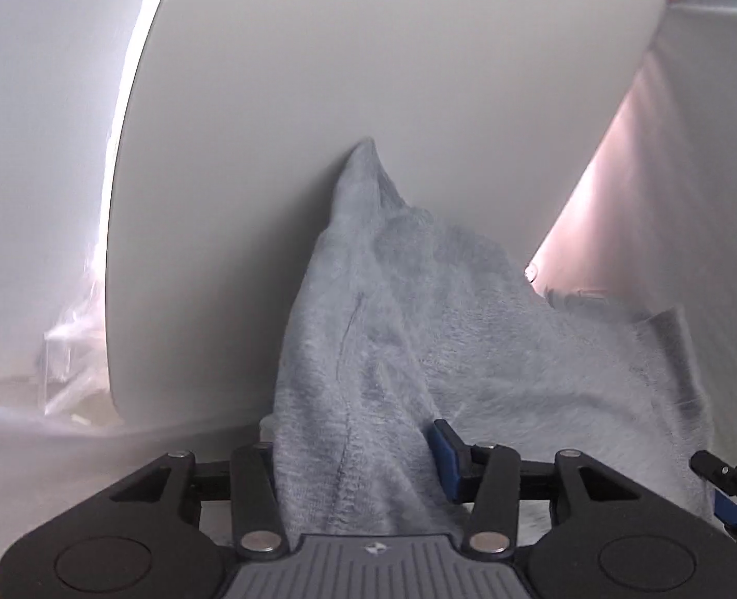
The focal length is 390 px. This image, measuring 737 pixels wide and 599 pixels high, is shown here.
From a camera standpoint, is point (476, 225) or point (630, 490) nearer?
point (630, 490)

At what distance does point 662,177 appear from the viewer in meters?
0.282

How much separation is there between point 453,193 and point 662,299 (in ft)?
0.788

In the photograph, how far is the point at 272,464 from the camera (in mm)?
93

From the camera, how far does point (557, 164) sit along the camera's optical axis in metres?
0.305

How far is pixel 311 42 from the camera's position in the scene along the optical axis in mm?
155

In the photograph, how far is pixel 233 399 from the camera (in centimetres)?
28.8

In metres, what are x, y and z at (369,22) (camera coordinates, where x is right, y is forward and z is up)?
(0.000, 0.159, 0.141)

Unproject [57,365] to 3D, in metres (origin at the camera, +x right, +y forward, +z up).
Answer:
(-0.240, 0.223, -0.043)

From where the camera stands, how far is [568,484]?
72 mm

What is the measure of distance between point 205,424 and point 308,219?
178 millimetres

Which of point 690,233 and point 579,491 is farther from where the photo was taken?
point 690,233

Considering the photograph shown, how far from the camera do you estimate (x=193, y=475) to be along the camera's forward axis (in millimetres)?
83

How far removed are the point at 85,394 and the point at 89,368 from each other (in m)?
0.020

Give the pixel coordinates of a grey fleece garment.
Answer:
(427,354)

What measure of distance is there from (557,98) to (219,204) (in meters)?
0.259

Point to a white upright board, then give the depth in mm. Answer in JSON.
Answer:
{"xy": [376, 117], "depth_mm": 202}

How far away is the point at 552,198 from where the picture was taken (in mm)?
334

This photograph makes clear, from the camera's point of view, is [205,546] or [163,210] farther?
[163,210]
